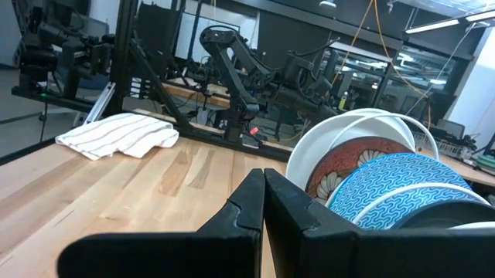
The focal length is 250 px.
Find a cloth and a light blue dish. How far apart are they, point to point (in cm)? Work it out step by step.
Cloth: at (129, 132), depth ≈ 59.3 cm
Light blue dish: at (397, 170), depth ≈ 32.1 cm
Difference across the image ≈ 47.2 cm
Depth difference = 59.3 − 32.1 = 27.2 cm
Straight-line distance = √(difference across the image² + depth difference²) = √(47.2² + 27.2²) = 54.5 cm
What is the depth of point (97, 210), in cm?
35.9
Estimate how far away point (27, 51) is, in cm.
69.1
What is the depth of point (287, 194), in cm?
8.0
